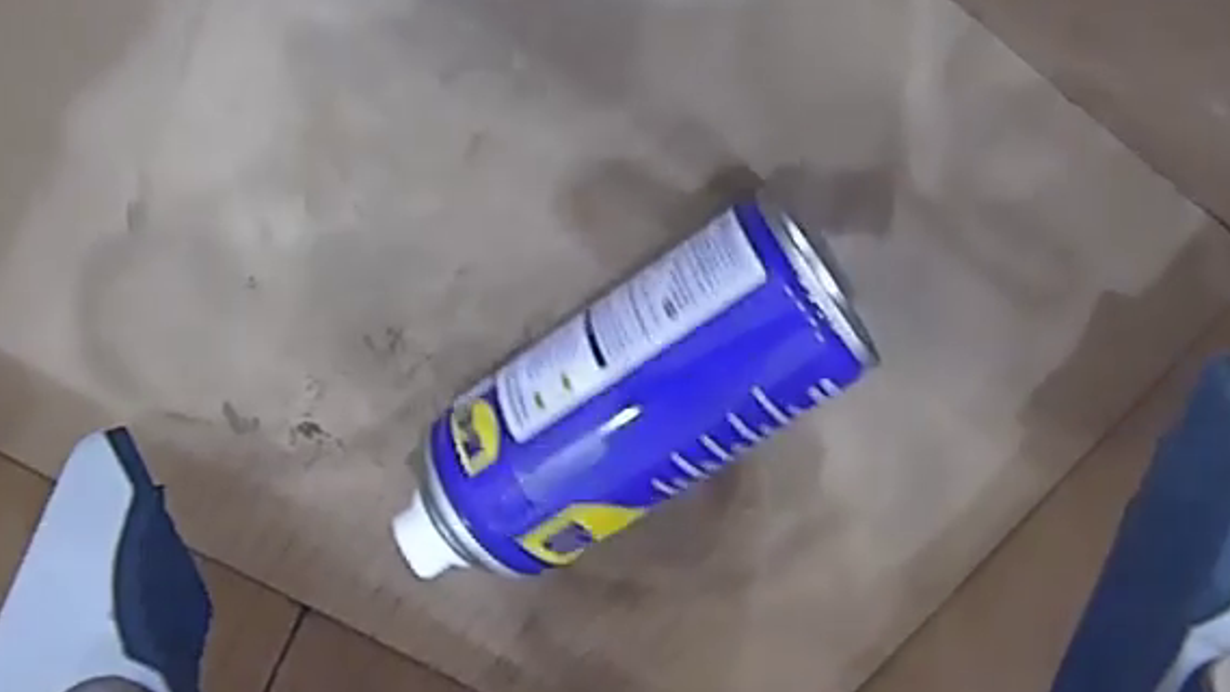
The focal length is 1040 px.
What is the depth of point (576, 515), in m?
0.230
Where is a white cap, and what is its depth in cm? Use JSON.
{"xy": [418, 537], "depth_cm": 24.3}
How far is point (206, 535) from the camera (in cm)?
27.8
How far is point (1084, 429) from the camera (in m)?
0.278
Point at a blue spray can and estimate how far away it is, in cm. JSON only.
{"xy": [736, 329], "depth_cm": 21.5}
